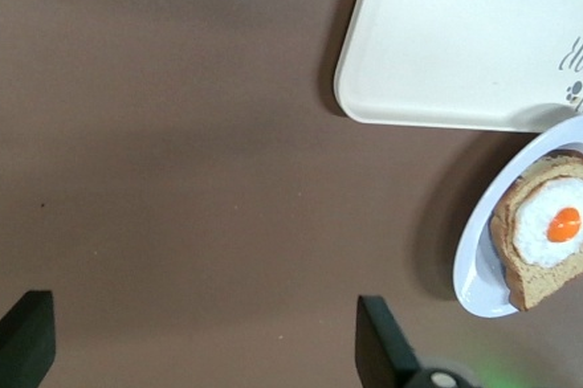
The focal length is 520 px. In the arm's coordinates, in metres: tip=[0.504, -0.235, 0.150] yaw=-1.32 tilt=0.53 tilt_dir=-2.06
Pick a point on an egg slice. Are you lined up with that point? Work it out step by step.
Egg slice: pixel (559, 215)
Going straight down, the gripper lands at: (111, 134)
Error right in the image ≈ 0.375 m
Error up in the image ≈ -0.140 m
Image right, in the arm's axes = (cos(yaw), sin(yaw)) = (cos(-1.32), sin(-1.32)) = (0.248, -0.969)
Image up, in the arm's axes = (-sin(yaw), cos(yaw)) = (0.969, 0.248)
Move = error right * image right + error up * image up = 0.375 * (0.248, -0.969) + (-0.140) * (0.969, 0.248) = (-0.043, -0.398) m
New position = tip + move = (0.504, -0.235) + (-0.043, -0.398) = (0.461, -0.633) m
Length of the move = sqrt((-0.043)^2 + (-0.398)^2) = 0.400 m
Lined up (within 0.02 m)? 0.400 >= 0.02, so no
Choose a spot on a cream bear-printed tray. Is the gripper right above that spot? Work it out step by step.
Cream bear-printed tray: pixel (506, 13)
Going straight down, the gripper lands at: (111, 134)
Error right in the image ≈ 0.296 m
Error up in the image ≈ 0.041 m
Image right, in the arm's axes = (cos(yaw), sin(yaw)) = (cos(-1.32), sin(-1.32)) = (0.248, -0.969)
Image up, in the arm's axes = (-sin(yaw), cos(yaw)) = (0.969, 0.248)
Move = error right * image right + error up * image up = 0.296 * (0.248, -0.969) + 0.041 * (0.969, 0.248) = (0.113, -0.277) m
New position = tip + move = (0.504, -0.235) + (0.113, -0.277) = (0.617, -0.512) m
Length of the move = sqrt(0.113^2 + (-0.277)^2) = 0.299 m
Lined up (within 0.02 m)? 0.299 >= 0.02, so no
